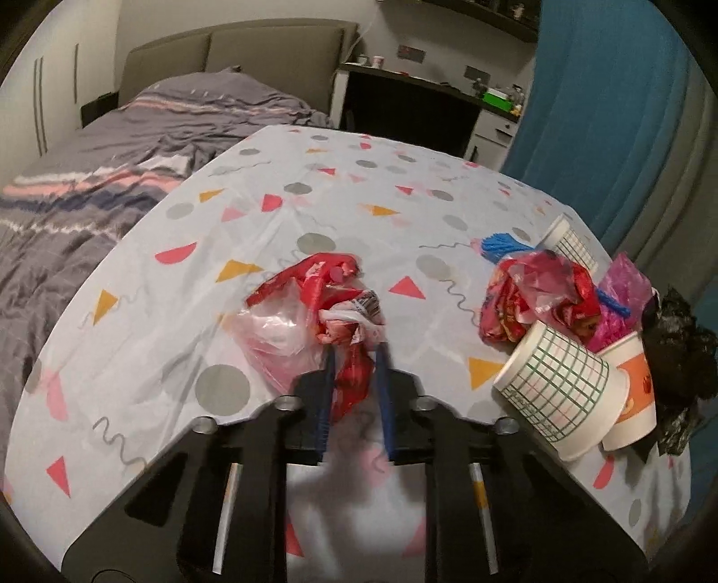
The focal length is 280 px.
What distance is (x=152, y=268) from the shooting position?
0.567 ft

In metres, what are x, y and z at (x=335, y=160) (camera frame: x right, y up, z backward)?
(-0.030, 0.185, -0.374)

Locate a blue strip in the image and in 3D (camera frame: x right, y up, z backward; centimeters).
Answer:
(503, 245), at (15.9, 4.3, -26.1)

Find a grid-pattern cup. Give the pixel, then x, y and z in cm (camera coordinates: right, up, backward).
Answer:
(561,395), at (11.2, -6.0, -10.7)

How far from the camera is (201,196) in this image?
0.253 meters

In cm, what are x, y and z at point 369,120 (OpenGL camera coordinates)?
(7.9, 96.8, -139.3)

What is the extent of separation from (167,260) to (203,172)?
0.580 feet

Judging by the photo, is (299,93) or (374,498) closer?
(374,498)

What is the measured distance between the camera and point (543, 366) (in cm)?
11.9

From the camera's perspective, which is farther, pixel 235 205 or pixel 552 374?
pixel 235 205

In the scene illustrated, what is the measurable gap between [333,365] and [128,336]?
142mm

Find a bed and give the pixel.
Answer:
(90, 180)

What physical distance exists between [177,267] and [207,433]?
161 millimetres

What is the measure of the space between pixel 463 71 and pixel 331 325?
197.8cm

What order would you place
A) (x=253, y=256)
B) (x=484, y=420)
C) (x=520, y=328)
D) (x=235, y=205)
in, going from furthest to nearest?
(x=235, y=205), (x=253, y=256), (x=520, y=328), (x=484, y=420)

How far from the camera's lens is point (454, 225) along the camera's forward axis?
0.297 meters

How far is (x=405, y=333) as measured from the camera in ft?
0.583

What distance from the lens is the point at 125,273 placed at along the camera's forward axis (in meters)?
0.162

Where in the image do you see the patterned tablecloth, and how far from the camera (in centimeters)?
(314, 197), 28.1 centimeters

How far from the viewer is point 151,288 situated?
0.524 feet

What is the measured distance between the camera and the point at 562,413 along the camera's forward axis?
105 millimetres
